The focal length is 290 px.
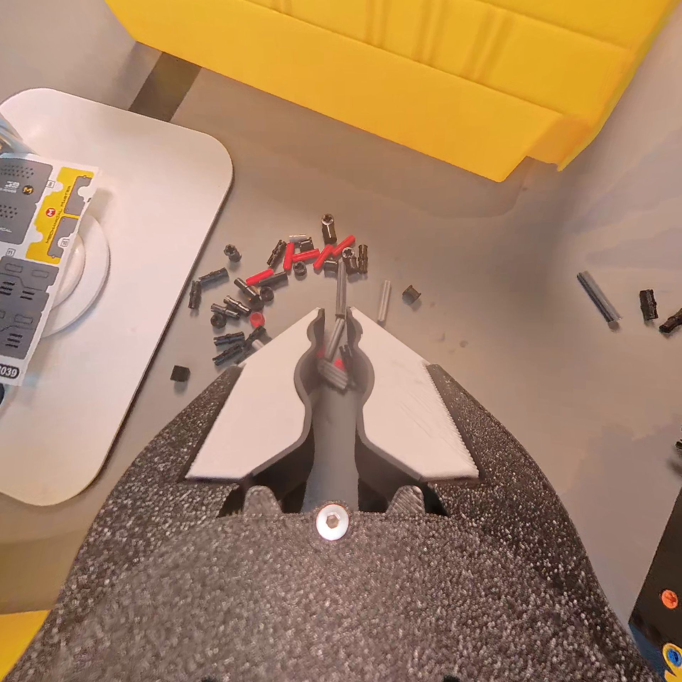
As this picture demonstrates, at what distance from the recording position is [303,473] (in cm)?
7.4

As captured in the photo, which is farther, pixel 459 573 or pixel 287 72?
pixel 287 72

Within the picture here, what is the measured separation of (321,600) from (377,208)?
177mm

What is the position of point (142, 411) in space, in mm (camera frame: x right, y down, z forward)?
(-108, 39, 156)

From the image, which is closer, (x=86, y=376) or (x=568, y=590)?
(x=568, y=590)

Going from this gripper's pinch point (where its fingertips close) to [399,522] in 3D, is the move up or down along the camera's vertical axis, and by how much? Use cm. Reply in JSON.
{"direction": "down", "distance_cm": 4.7}

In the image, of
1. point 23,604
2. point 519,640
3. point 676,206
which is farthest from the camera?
point 676,206

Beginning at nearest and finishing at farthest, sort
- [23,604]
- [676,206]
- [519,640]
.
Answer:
[519,640], [23,604], [676,206]

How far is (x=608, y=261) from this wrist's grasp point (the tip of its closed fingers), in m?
0.155

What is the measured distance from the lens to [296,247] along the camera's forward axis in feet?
0.555

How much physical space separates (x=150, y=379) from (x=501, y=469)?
171 millimetres

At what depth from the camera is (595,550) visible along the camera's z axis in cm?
13.9

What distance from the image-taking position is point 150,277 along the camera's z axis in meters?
0.165

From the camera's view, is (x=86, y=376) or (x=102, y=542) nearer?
(x=102, y=542)

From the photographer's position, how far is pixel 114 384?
6.10 inches

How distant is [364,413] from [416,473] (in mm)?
21

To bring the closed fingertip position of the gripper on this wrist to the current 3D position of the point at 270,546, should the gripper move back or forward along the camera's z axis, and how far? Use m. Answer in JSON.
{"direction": "back", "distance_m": 0.104}

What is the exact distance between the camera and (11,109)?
18.7 centimetres

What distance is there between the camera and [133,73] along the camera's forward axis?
0.634 feet

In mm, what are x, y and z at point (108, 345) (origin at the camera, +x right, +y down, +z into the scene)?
(-129, 2, 159)

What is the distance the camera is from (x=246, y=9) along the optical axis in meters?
0.139

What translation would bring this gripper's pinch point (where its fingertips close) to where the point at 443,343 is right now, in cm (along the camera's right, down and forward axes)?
(5.7, 1.6, 0.5)

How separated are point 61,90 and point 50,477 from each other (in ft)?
0.807

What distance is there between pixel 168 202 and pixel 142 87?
9.2 centimetres

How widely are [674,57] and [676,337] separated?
0.184 metres

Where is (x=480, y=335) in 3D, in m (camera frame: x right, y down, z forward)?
(0.077, -0.003, 0.158)

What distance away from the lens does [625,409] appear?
0.489 ft
